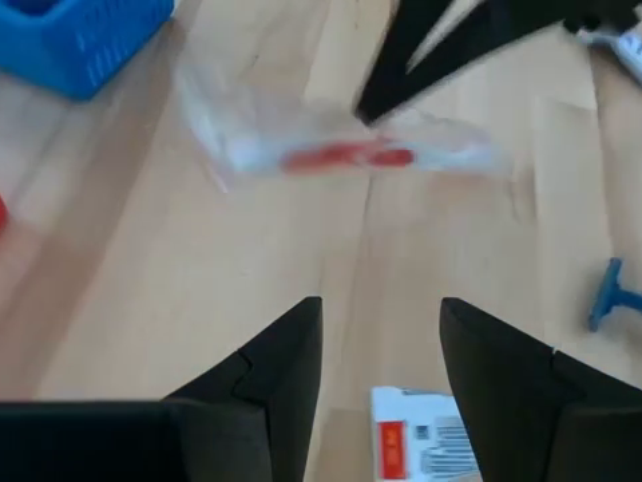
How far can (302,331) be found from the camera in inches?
3.34

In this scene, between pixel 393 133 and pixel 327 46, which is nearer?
pixel 393 133

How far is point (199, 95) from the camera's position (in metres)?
0.246

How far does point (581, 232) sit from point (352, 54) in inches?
6.79

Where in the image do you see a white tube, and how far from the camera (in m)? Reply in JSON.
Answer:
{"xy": [415, 435], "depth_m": 0.162}

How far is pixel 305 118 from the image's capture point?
0.245 meters

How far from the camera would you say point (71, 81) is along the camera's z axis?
22.1cm

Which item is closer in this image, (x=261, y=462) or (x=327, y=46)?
(x=261, y=462)

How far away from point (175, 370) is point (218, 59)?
181mm

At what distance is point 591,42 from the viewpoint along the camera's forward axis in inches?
11.83

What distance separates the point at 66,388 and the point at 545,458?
172 mm

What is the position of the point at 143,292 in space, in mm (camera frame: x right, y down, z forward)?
(-76, 22, 190)

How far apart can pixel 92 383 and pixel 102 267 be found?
1.96 inches

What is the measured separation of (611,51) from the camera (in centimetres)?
30.1

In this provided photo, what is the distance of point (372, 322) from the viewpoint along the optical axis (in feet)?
0.630

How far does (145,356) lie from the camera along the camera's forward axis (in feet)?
0.582

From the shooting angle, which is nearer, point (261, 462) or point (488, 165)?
point (261, 462)

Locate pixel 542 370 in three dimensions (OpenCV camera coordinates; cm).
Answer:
(3.5, 2.0, 6.5)
